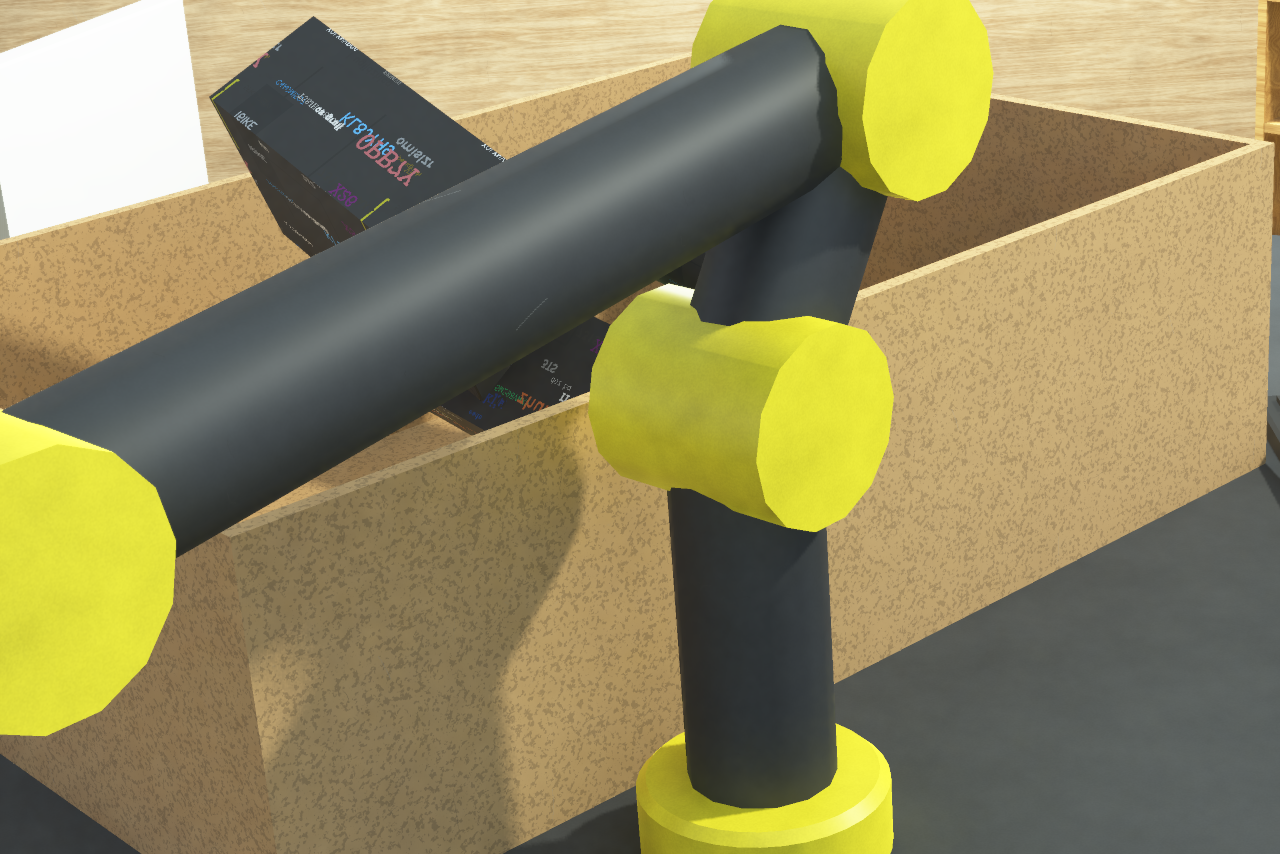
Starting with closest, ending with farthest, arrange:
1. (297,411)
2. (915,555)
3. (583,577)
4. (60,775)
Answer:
(297,411)
(583,577)
(60,775)
(915,555)

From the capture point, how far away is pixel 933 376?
1.035 metres

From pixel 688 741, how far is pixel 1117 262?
35.1 centimetres

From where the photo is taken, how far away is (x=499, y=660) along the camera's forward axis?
0.904 metres

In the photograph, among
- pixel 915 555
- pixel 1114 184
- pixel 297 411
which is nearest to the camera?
pixel 297 411

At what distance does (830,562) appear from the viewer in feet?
3.342

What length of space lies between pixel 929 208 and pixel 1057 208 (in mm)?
94

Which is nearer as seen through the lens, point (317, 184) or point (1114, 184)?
point (317, 184)

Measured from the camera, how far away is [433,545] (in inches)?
34.22

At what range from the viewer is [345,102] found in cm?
105.8

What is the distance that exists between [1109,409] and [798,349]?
1.196ft

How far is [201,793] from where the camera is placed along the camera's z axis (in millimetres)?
888

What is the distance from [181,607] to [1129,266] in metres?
0.489

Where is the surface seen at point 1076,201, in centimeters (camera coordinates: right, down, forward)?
(23.1, -11.9, 126.1)

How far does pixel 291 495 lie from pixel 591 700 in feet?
1.238

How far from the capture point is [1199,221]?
1139 millimetres

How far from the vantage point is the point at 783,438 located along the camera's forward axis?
2.651 ft

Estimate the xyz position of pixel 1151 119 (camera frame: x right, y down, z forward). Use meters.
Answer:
(0.818, -0.492, 3.813)

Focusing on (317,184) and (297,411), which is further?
(317,184)

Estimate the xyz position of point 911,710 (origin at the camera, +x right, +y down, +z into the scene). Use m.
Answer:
(0.115, 0.120, 1.012)

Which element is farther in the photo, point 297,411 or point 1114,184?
point 1114,184

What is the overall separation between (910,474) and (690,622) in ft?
0.681

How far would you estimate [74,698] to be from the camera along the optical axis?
59.4 cm
